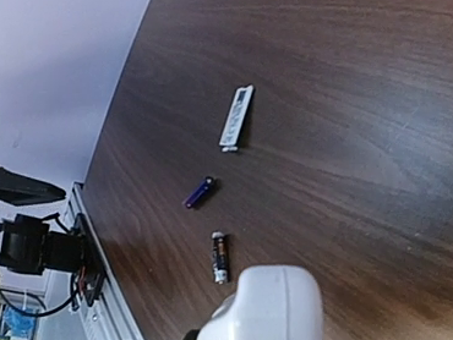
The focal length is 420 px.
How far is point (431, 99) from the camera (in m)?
0.219
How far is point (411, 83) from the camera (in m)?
0.233
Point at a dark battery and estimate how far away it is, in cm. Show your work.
Location: (218, 239)
Edges: (218, 231), (222, 284)
Size in the image = sqrt((222 - 218)**2 + (284 - 231)**2) = 53 px
Real size ~ 4.4 cm
Distance from the camera = focal length * real size / size in the image = 420 * 4.4 / 53 = 34.9 cm
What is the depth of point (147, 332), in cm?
40.5
